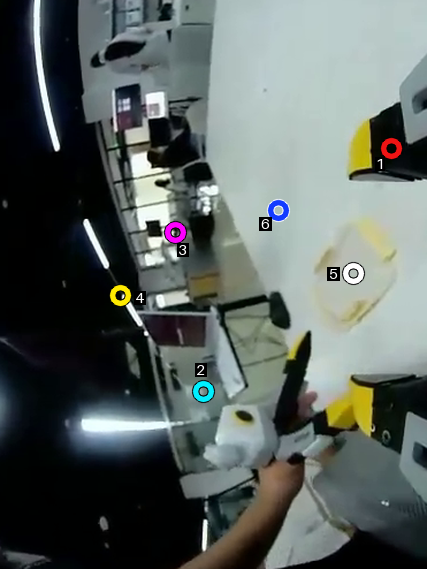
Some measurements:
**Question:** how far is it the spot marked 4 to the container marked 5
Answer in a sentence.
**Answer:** As the crow flies, the spot marked 4 to the container marked 5 is 534.3 centimeters.

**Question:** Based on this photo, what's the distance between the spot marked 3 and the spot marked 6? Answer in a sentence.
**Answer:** The estimated distance from the spot marked 6 to the spot marked 3 is 483.5 centimeters.

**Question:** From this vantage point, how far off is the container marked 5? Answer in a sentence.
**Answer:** From where the picture was taken, the container marked 5 is about 31.4 centimeters away.

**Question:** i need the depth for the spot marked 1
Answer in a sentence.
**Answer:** The depth at the spot marked 1 is 6.0 centimeters.

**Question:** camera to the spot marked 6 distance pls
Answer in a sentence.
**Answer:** In this image, the depth of the spot marked 6 is roughly 52.0 centimeters.

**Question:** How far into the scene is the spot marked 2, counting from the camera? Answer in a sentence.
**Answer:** Measured from the camera, the spot marked 2 is 472.9 centimeters away.

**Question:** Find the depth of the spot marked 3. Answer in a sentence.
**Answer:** The spot marked 3 is at a depth of 516.3 centimeters.

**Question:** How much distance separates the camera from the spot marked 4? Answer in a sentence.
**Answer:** The spot marked 4 sits 513.9 centimeters from the camera.

